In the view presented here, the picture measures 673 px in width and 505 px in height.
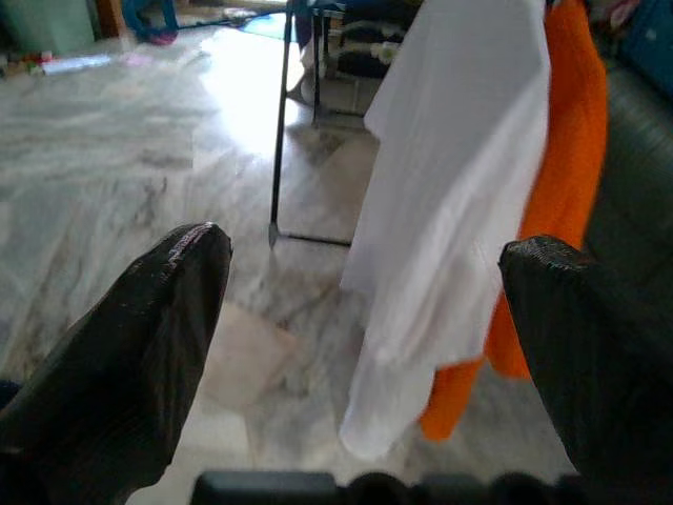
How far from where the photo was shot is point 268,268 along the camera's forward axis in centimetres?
111.4

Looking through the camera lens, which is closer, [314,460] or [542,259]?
[542,259]

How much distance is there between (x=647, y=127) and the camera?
3.361ft

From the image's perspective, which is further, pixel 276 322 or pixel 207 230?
pixel 276 322

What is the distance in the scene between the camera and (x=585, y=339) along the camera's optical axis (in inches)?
2.73

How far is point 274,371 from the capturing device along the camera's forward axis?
90.0 centimetres

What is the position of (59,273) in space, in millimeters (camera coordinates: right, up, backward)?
(-675, -58, -1029)

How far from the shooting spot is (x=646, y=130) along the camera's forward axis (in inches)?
40.34

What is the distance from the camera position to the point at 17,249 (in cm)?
107.3

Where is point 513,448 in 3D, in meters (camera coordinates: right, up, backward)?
(0.349, -0.395, -0.839)

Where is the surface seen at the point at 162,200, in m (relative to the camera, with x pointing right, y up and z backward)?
(-0.523, 0.145, -1.273)

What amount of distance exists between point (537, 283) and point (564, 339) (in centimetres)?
1.3

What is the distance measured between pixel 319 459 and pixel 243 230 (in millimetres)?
654

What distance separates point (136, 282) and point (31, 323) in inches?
42.53

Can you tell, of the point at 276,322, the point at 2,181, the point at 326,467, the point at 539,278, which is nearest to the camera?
the point at 539,278

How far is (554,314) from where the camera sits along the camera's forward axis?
0.078m

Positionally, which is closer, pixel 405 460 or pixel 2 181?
pixel 405 460

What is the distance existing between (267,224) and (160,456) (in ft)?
3.925

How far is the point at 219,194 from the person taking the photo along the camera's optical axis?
1326mm

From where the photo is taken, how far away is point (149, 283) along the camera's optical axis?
6.8 cm

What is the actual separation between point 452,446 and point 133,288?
2.935ft

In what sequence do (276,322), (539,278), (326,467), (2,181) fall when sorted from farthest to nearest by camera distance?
(2,181)
(276,322)
(326,467)
(539,278)

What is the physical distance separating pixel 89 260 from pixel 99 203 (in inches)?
9.32
